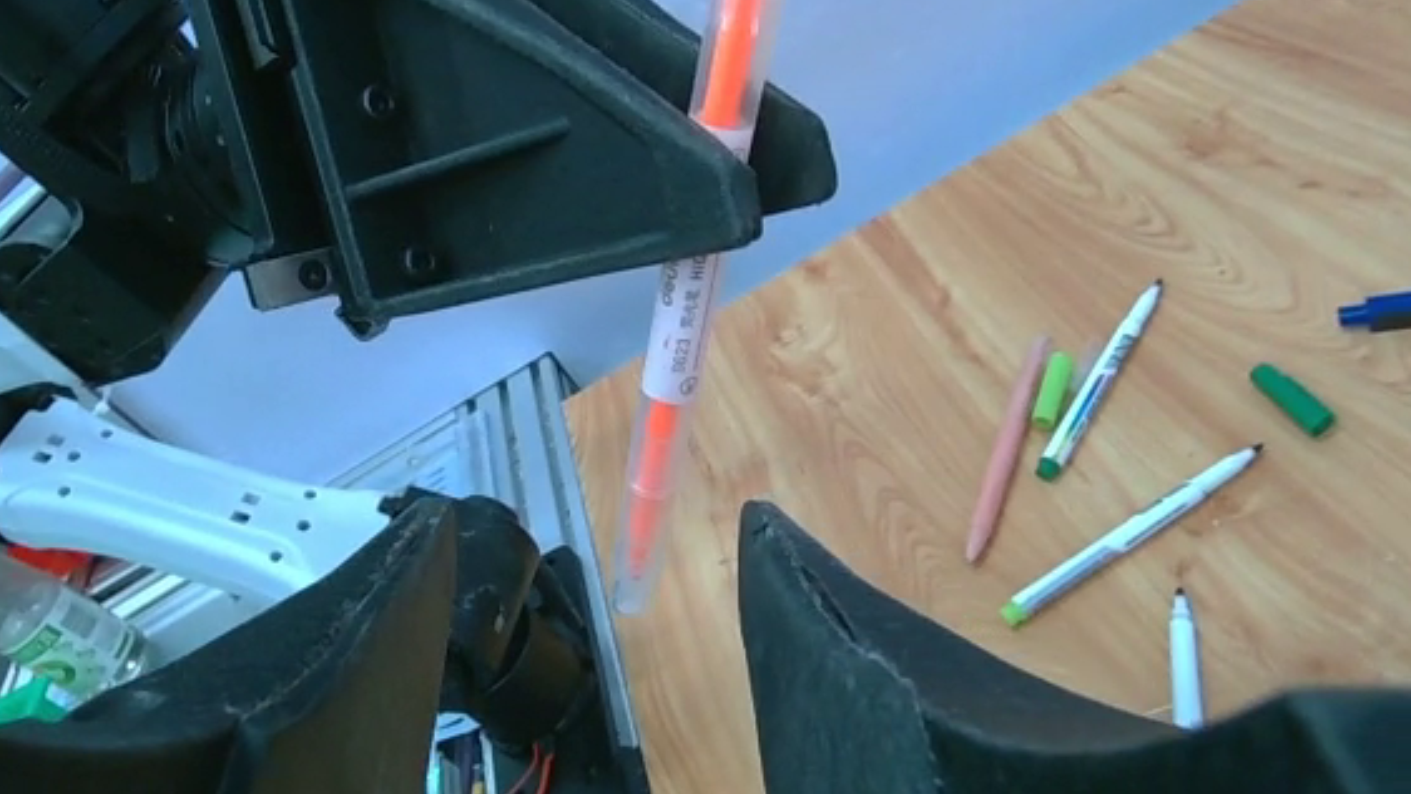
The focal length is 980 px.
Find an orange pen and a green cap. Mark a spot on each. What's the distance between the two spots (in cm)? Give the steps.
Orange pen: pixel (736, 51), depth ≈ 13.3 cm
Green cap: pixel (1276, 385), depth ≈ 43.1 cm
Offset across the image ≈ 28.5 cm
Depth offset = 43.1 − 13.3 = 29.8 cm
Total distance = √(offset across the image² + depth offset²) = √(28.5² + 29.8²) = 41.2 cm
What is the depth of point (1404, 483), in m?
0.385
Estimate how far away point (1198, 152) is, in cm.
56.1
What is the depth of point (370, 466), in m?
0.800
